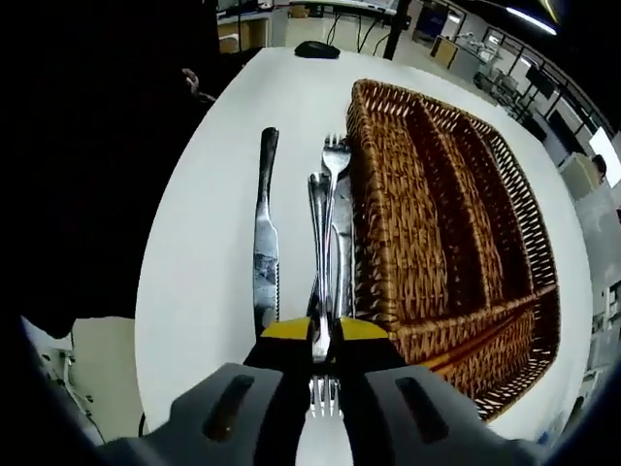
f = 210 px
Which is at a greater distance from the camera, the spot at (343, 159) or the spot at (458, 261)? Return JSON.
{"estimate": "spot at (343, 159)"}
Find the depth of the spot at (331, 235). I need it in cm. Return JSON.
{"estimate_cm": 16.3}
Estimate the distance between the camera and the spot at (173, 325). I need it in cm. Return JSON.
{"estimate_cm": 12.1}
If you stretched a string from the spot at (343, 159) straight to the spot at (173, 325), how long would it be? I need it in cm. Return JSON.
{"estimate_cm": 21.9}
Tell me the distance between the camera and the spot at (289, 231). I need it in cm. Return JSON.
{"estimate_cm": 16.6}
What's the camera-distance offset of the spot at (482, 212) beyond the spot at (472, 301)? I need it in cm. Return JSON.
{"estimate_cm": 7.0}
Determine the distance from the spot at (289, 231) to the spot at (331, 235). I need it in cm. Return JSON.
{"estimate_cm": 3.4}
